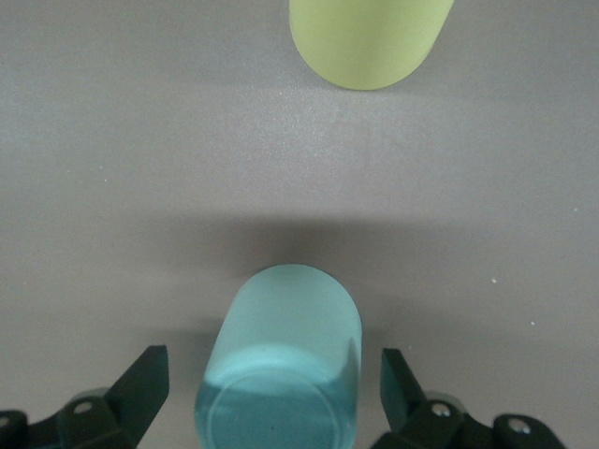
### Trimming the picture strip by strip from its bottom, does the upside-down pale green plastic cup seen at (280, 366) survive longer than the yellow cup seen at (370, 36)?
no

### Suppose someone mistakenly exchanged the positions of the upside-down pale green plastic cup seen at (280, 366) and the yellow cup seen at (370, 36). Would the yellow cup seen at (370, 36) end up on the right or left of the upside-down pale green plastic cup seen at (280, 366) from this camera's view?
left

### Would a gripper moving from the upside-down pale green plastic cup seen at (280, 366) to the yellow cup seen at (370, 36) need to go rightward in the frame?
yes

